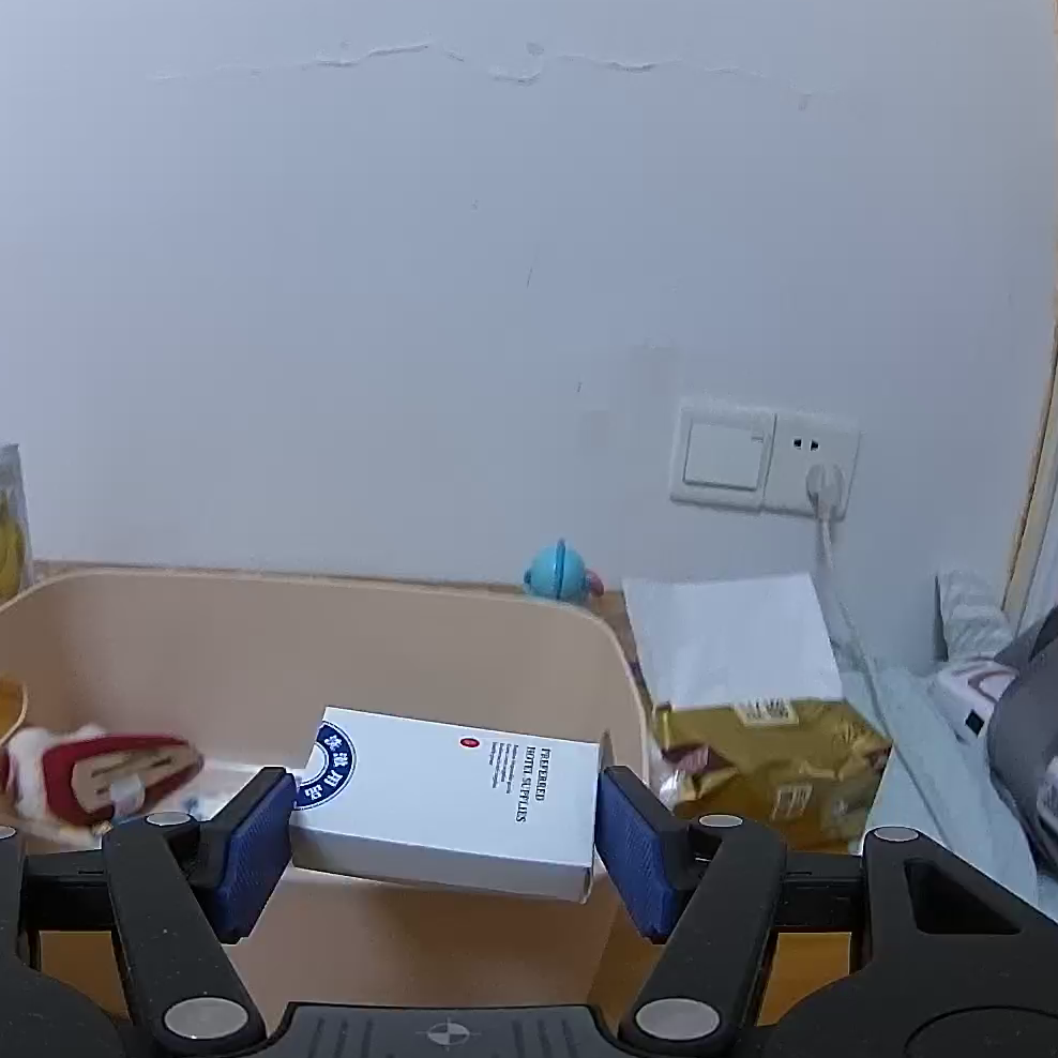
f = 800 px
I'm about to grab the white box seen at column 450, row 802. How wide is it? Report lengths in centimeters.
2.8 cm.

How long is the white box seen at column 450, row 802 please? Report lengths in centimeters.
5.0 cm.

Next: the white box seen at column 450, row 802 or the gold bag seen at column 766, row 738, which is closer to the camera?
The white box.

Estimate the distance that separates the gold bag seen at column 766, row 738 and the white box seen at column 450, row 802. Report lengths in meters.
0.284 m.

